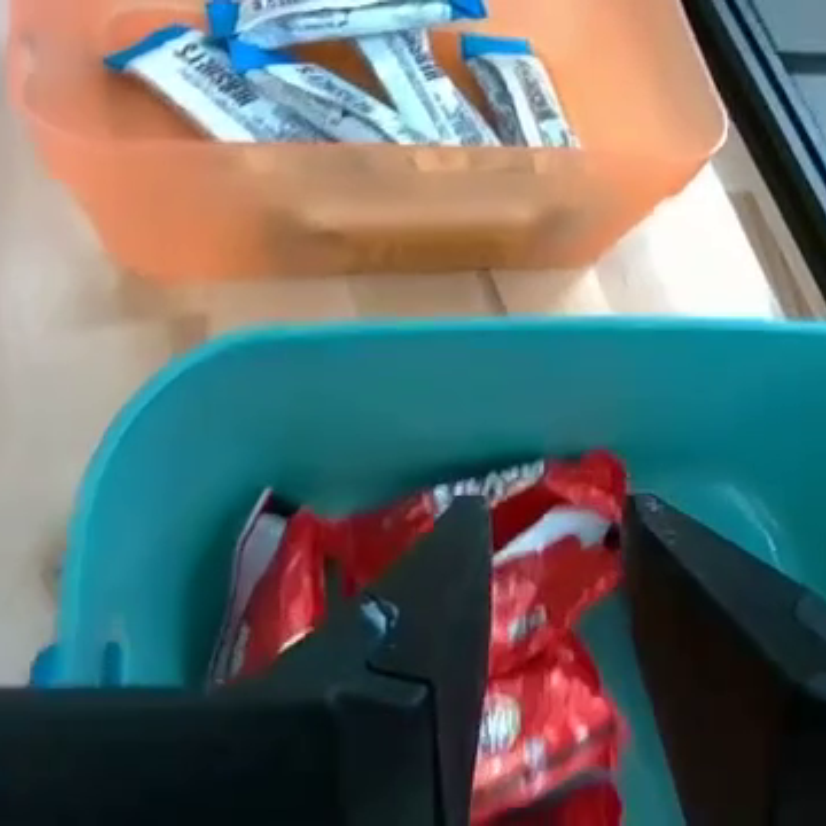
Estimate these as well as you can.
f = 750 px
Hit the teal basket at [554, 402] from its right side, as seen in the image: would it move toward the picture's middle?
yes
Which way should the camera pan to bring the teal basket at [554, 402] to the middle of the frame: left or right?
right
